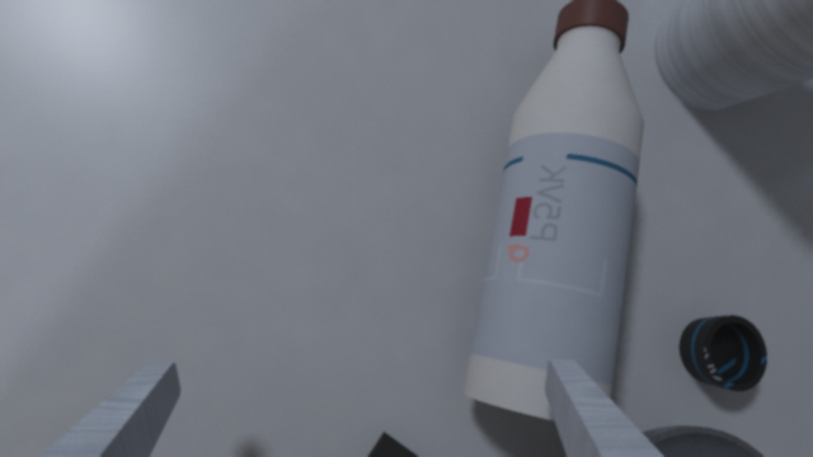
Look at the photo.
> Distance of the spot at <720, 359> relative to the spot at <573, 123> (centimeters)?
13.9 centimeters
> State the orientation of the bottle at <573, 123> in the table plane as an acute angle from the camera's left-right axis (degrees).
77 deg
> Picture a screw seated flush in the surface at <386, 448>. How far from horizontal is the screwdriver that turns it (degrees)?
89 deg
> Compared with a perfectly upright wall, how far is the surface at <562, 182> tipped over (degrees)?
59 deg
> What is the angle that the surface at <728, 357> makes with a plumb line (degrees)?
89 deg
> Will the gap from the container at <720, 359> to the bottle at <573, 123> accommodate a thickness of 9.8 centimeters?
no
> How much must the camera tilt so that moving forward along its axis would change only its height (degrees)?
16 deg
